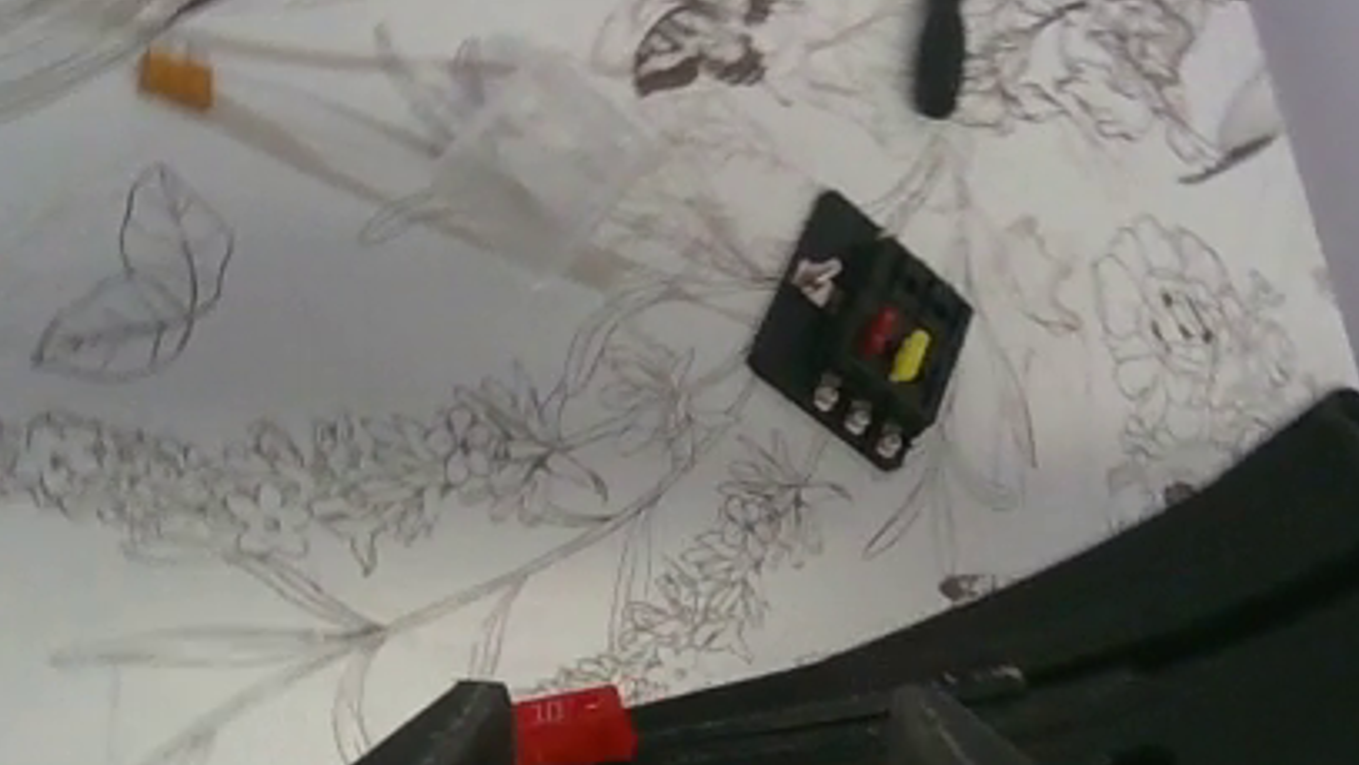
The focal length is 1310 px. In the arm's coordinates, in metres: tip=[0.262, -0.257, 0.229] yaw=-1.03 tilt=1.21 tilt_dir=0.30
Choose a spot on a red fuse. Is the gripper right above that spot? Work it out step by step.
Red fuse: at (572, 733)
Going straight down, the gripper lands at: (559, 734)
Gap right in the image ≈ 0.002 m
Gap up in the image ≈ 0.000 m
Image right, in the arm's axes = (cos(yaw), sin(yaw)) = (cos(-1.03), sin(-1.03)) = (0.515, -0.857)
Image up, in the arm's axes = (-sin(yaw), cos(yaw)) = (0.857, 0.515)
Move = gap right × image right + gap up × image up = 0.002 × (0.515, -0.857) + 0.000 × (0.857, 0.515) = (0.001, -0.002) m
Goal = tip + move = (0.262, -0.257) + (0.001, -0.002) = (0.263, -0.259) m
Length of the move = √(0.001² + (-0.002)²) = 0.002 m
Lined up (within 0.02 m)? 0.002 < 0.02, so yes
